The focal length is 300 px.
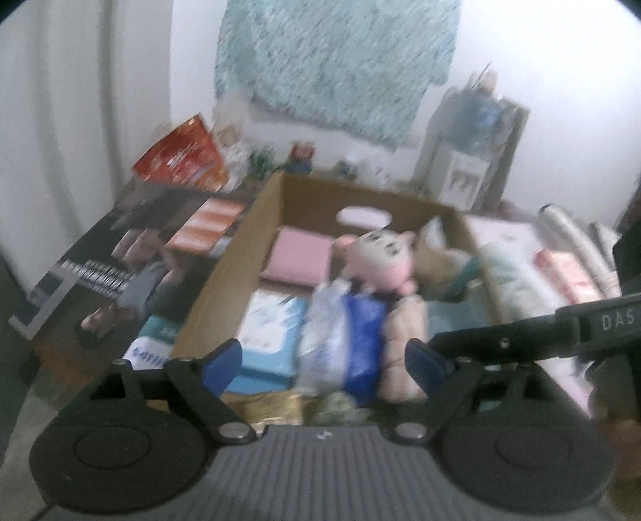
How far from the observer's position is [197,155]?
1281 millimetres

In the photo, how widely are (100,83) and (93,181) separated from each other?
466 mm

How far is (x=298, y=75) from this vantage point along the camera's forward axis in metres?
1.454

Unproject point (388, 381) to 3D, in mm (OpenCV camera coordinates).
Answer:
(65, 110, 287)

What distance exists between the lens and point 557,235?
60.6 centimetres

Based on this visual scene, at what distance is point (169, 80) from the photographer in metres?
0.978

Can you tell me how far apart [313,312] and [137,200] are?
0.584m

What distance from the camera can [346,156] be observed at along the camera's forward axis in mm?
1825

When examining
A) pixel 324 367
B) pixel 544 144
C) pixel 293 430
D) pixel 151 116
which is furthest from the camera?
pixel 544 144

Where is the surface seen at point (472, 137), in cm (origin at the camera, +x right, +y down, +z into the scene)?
(86.1, -79.0, 146.3)

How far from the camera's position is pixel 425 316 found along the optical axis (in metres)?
0.344

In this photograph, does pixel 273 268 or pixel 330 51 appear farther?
pixel 330 51

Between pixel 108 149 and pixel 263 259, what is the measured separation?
1.300 metres

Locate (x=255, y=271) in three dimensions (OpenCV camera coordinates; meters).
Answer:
(-0.087, -0.002, 0.375)

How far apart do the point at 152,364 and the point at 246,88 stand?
66.71 inches

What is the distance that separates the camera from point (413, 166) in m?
1.847

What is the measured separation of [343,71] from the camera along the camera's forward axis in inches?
56.84

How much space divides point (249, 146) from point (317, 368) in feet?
5.606

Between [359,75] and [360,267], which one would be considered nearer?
[360,267]

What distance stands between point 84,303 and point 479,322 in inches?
23.05

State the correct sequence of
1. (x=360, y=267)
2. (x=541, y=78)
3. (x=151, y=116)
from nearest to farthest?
(x=360, y=267), (x=151, y=116), (x=541, y=78)

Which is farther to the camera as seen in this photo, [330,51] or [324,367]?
[330,51]

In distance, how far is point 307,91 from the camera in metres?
1.524
